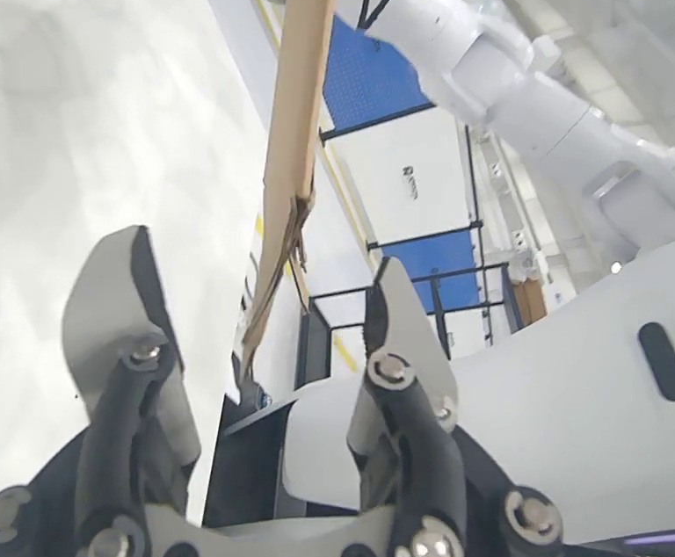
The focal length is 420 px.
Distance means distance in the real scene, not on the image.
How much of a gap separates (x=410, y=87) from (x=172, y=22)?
10.228 feet

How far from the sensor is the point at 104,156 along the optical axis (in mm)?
317

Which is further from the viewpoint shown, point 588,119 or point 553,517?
point 588,119

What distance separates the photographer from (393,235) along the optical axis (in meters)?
4.24

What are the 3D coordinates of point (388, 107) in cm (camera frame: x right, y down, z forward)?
(39.9, -135.2, 336.9)

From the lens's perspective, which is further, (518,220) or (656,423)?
(518,220)

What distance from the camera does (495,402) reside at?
1.576ft

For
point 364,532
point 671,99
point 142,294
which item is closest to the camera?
point 364,532

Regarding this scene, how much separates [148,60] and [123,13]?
47 mm

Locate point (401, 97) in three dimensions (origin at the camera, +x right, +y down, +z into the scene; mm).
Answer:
(494, -1407, 3310)

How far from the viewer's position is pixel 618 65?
4.89 meters

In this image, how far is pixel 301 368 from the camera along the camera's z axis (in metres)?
2.21

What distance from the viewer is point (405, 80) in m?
3.22

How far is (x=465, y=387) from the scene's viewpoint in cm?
51.3

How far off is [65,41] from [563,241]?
5135 millimetres

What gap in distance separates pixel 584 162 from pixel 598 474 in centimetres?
31.9

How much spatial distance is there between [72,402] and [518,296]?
202.0cm

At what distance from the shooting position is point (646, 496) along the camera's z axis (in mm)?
359

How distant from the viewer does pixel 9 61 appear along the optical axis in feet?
0.78

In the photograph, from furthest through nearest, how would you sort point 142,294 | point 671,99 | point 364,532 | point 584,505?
point 671,99, point 584,505, point 142,294, point 364,532

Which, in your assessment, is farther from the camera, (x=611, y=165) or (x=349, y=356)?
(x=349, y=356)

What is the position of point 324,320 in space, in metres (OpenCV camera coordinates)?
(-0.080, 0.252, 2.570)

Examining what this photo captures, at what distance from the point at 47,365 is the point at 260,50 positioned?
283.8 centimetres
